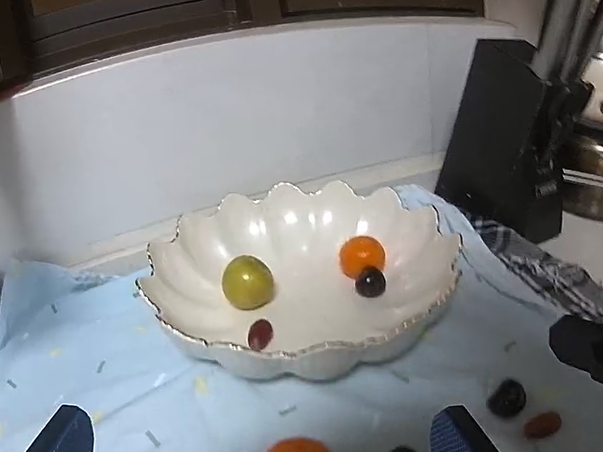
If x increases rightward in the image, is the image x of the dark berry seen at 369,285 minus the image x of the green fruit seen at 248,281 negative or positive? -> positive
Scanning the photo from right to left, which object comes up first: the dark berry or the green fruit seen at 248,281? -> the dark berry
